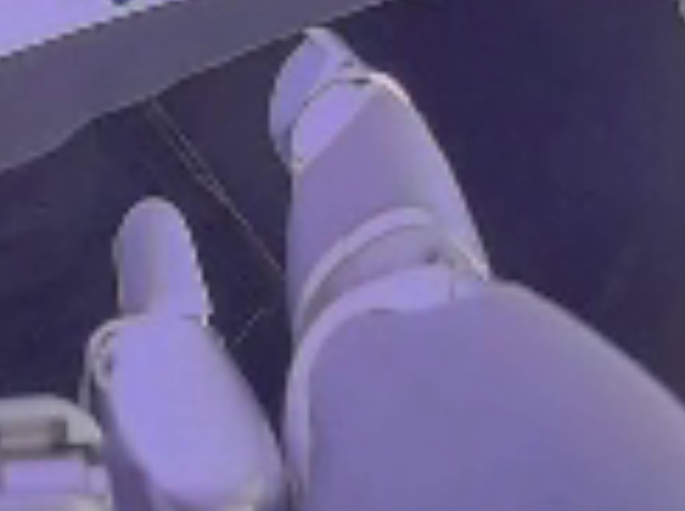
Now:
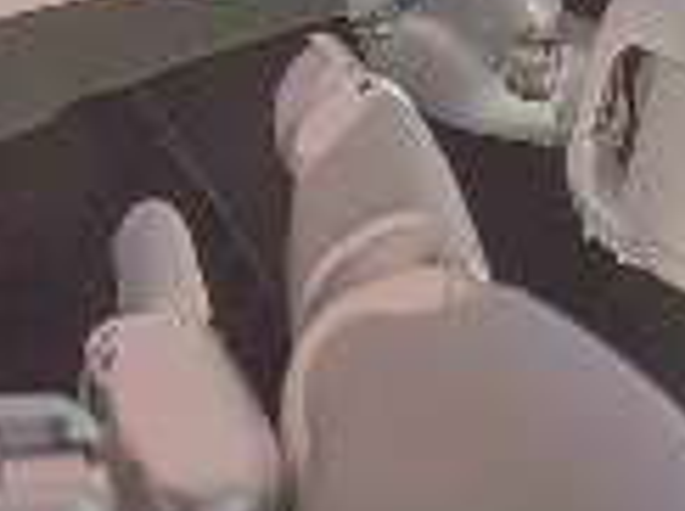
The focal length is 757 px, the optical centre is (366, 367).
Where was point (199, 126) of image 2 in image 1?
[209, 134]
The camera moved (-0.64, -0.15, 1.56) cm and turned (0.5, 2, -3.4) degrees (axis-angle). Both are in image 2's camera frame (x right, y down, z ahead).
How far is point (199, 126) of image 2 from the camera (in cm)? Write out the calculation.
Match in image 1: (209, 134)
Lens distortion: too large to triangulate
Estimated depth ≈ 85.3 cm
